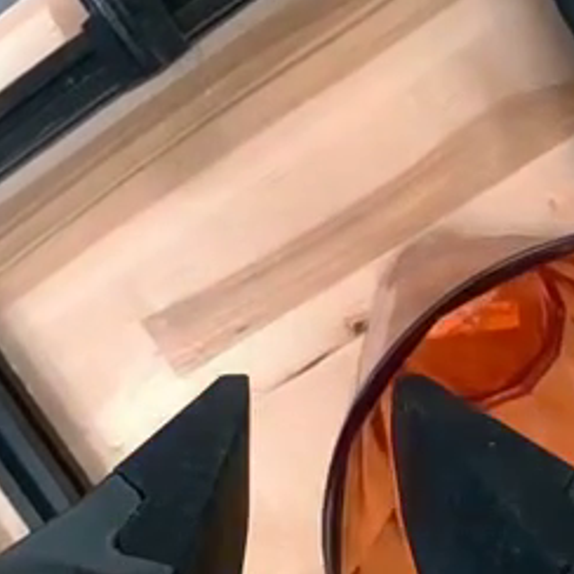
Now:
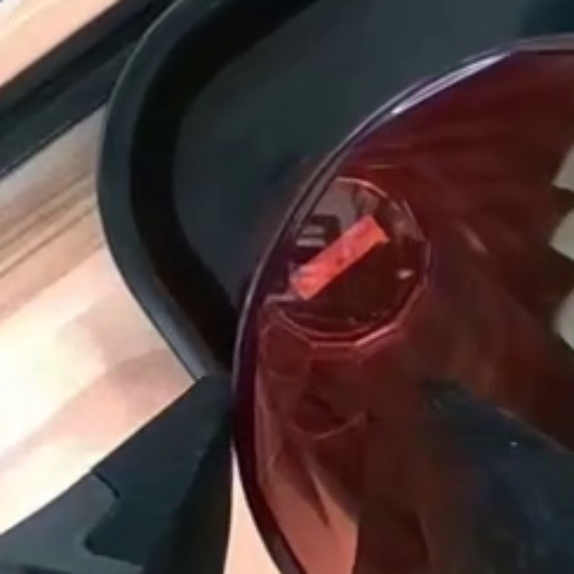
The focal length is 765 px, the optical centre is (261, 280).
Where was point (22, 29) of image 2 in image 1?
out of view
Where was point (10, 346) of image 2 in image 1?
[390, 78]
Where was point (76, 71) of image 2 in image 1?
out of view
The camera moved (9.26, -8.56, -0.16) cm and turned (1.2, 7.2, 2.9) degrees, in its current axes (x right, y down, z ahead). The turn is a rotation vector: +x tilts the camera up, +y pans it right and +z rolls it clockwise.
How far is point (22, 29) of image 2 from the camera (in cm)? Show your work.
Same point in image 1: out of view, so can't triangulate
Depth by eye ≈ 23.4 cm
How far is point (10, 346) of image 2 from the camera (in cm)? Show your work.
Same point in image 1: (390, 78)
Lens distortion: small
With the camera's turn undone = (390, 78) rotated by (-1.2, -7.2, -2.9) degrees = (283, 94)
Disparity in x = 283 - 10 = 273 px
Pixels from centre = 283 - 261 = 22 px
Depth = (focal length · move right - pixels from centre · move ahead) / disparity = (765 · 9.26 - 22 · (-0.16)) / 273 = (7083.9 - (-3.52)) / 273 = 7087.42 / 273 = 26.0 cm
